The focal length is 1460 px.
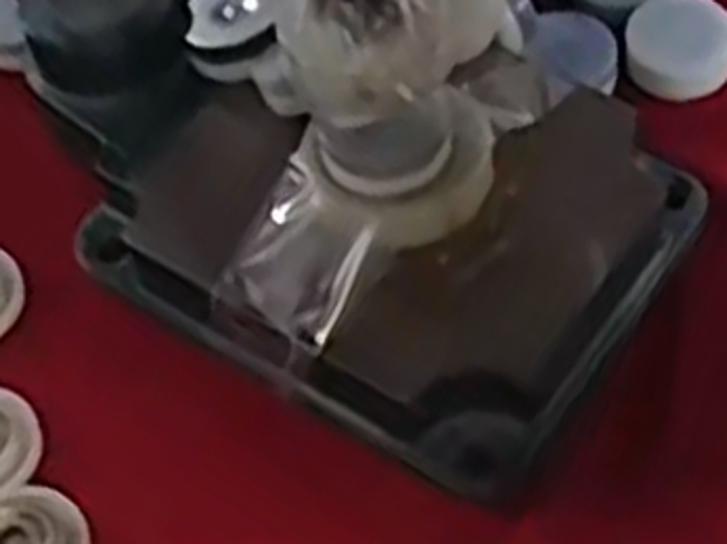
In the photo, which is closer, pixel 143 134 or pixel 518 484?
pixel 518 484

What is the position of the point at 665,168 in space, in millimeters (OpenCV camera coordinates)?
(87, -30, 413)

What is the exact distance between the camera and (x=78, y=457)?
0.39 m

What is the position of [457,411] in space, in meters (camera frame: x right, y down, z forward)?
(0.024, 0.036, 0.374)

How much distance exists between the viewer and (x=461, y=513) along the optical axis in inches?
14.45

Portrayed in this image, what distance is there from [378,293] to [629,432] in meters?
0.07

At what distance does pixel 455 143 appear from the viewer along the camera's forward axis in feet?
1.25

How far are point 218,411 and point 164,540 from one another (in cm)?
3.8

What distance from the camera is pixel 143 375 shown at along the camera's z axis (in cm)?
40.5

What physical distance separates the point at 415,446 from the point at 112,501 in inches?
3.13

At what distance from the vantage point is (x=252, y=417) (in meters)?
0.39

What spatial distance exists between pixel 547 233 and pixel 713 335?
0.06 meters

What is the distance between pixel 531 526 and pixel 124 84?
0.561 feet

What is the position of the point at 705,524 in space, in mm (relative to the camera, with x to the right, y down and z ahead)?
(88, 66, 373)

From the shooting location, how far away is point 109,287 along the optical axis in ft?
1.37

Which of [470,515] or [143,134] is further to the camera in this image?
[143,134]

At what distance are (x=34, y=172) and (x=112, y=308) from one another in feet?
0.19

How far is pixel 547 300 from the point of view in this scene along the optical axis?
1.208 feet

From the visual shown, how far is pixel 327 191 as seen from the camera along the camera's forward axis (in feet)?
1.25

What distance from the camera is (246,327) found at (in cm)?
38.6

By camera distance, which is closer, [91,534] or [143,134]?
[91,534]
